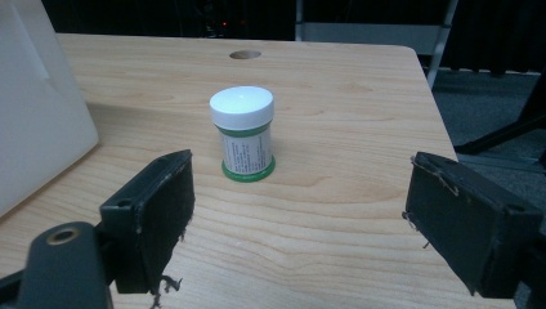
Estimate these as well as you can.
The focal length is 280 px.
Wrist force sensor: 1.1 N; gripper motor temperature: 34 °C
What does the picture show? A small green jar with a white lid and a label stands on a light wooden table between two black gripper fingers, with a white object at the left edge.
farther from camera: the surface at column 227, row 126 or the surface at column 523, row 263? Reply in plain English. The surface at column 227, row 126 is further away.
4 in — is the jar at column 242, row 131 closer than that to the camera? (Y/N) N
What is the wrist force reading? 1.1 N
Which is closest to the camera between the surface at column 480, row 144 and the surface at column 101, row 58? Reply in plain English. Looks like the surface at column 101, row 58.
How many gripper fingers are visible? There are two gripper fingers visible.
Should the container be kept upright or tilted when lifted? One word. Upright
